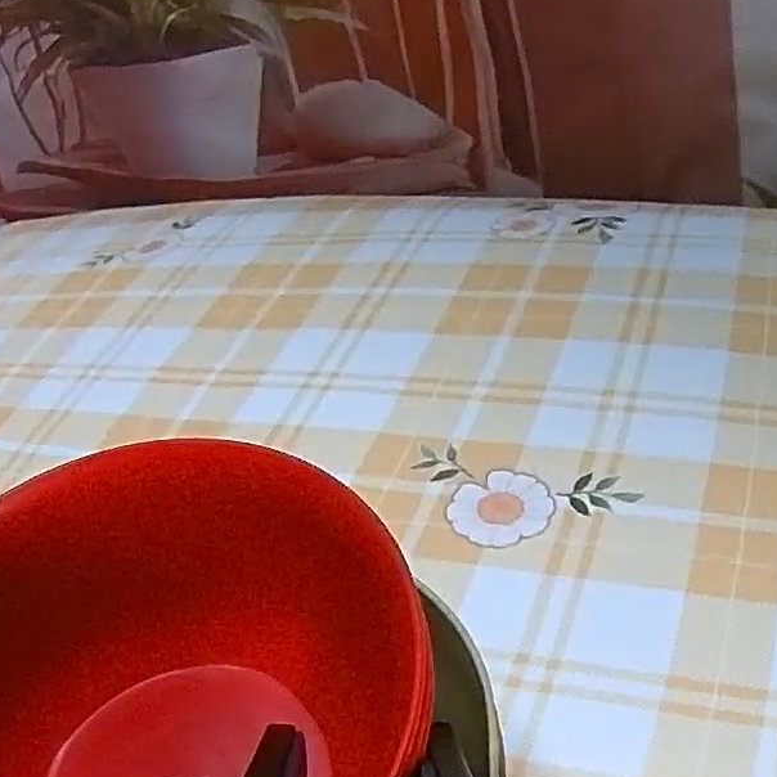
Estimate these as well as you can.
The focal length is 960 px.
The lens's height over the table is 19 centimetres.
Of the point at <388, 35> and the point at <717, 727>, the point at <388, 35> is higher.
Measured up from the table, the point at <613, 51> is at 4 centimetres.
